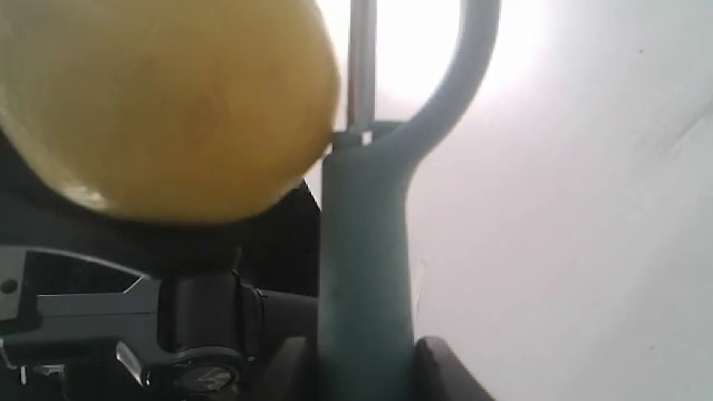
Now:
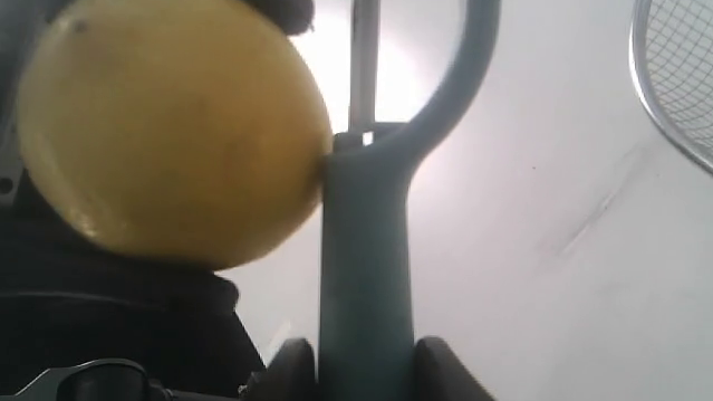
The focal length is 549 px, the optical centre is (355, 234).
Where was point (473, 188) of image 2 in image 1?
[567, 79]
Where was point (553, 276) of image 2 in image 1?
[653, 180]
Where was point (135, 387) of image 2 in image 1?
[228, 287]
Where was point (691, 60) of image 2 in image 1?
out of view
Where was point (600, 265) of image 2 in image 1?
[711, 167]
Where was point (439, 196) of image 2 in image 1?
[527, 90]
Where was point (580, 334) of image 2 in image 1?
[679, 246]
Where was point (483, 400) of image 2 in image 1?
on the gripper
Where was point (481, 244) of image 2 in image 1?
[572, 144]
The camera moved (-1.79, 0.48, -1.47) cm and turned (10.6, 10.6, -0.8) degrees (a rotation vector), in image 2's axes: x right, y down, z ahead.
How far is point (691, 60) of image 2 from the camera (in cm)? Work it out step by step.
Same point in image 1: out of view, so can't triangulate
Depth ~ 25.6 cm
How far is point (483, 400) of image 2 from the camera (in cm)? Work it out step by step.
Same point in image 1: it moves with the camera, so can't triangulate
Depth ~ 8.7 cm
